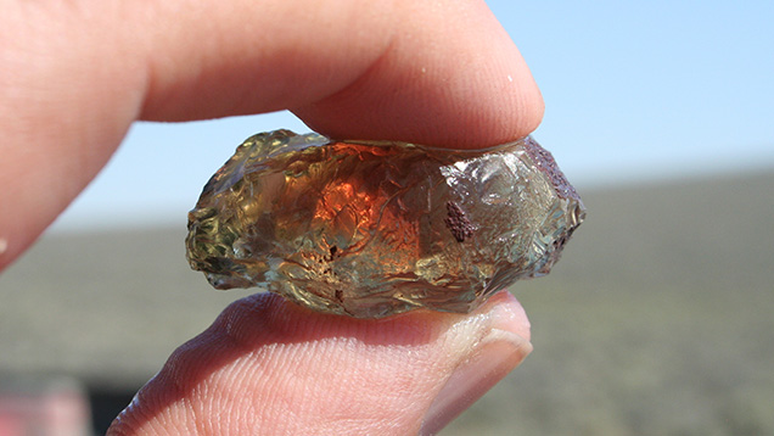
Is point (41, 156) nearer to the camera than the rough gemstone @ (380, 222), or the other way round? Point (41, 156)
What's the z-distance of point (385, 48) from the camera? Say it as you would aloud. Ten centimetres
Estimate the distance between the camera and point (489, 121). Say it as you would aloud. Eleven centimetres
Say the depth of point (229, 71). Say it as you would aloud. Nine centimetres
Measure the straight-line distance from point (41, 156) to point (385, 48). Say it as you would aloud. Three centimetres
Any idea how far point (489, 121) is from point (229, 71)? Say it as you would aloud. Three centimetres
